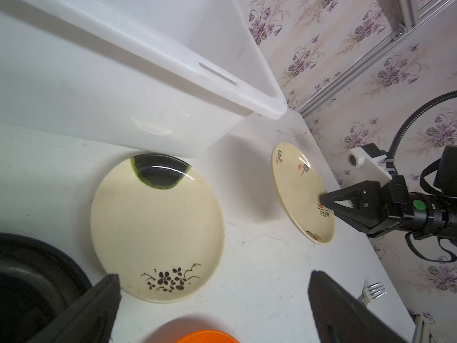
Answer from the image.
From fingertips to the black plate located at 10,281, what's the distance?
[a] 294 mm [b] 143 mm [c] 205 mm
b
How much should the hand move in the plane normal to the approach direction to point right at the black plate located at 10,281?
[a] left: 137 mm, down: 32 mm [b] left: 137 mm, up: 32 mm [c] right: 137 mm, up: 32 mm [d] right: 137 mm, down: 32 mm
a
